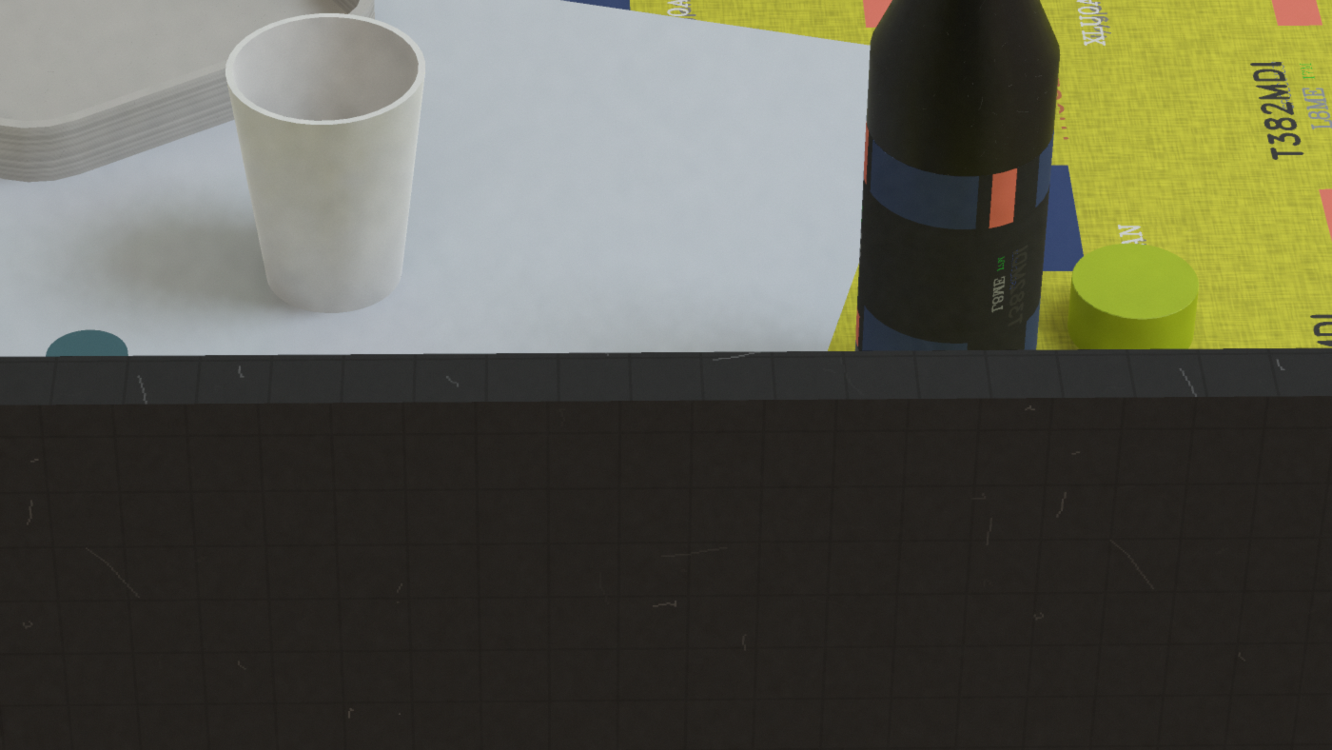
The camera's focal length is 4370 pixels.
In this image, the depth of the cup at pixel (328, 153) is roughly 1.85 m.
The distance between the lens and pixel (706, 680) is 1.16 m.
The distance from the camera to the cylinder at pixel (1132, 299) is 1.88 m.
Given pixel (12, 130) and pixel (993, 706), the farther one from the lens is pixel (12, 130).
